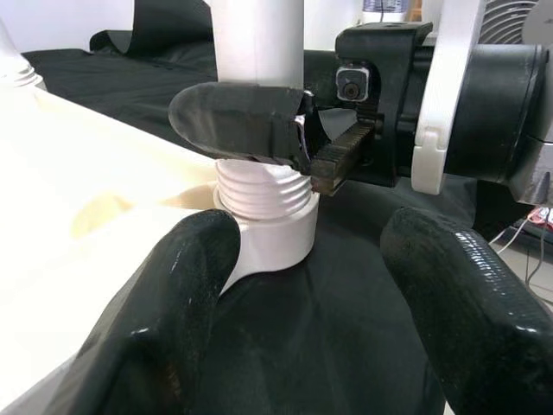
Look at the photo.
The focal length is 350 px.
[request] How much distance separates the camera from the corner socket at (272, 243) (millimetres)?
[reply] About 161 millimetres.
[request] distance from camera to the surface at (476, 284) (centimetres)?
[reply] About 6.2 centimetres.
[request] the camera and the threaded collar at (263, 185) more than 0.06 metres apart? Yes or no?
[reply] Yes.
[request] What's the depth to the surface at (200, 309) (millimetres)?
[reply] About 71 millimetres.
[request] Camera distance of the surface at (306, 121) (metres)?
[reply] About 0.100 metres.
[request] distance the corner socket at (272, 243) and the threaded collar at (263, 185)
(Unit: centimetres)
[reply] About 3.5 centimetres.
